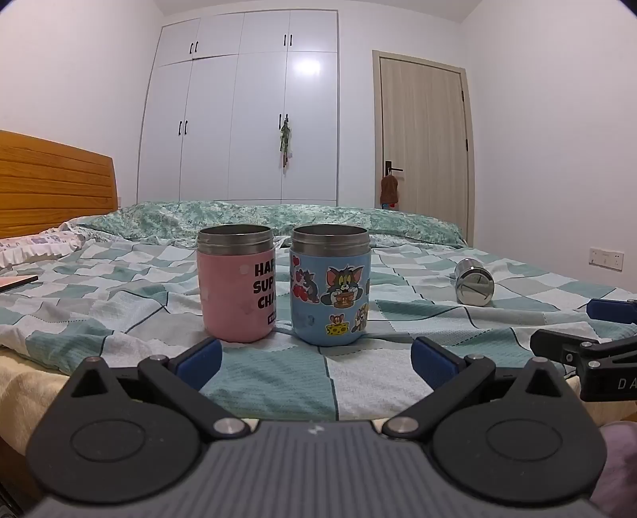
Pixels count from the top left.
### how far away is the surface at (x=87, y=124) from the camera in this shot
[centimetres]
It's roughly 139.2 centimetres from the lens.

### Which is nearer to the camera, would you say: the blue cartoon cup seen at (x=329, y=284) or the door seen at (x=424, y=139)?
The blue cartoon cup.

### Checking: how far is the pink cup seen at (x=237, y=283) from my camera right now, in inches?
10.9 inches.

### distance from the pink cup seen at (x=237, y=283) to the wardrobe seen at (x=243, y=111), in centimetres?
My estimate is 234.6 centimetres.

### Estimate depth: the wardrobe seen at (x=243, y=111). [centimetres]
About 216.4 centimetres.

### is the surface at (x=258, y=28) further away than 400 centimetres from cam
Nope

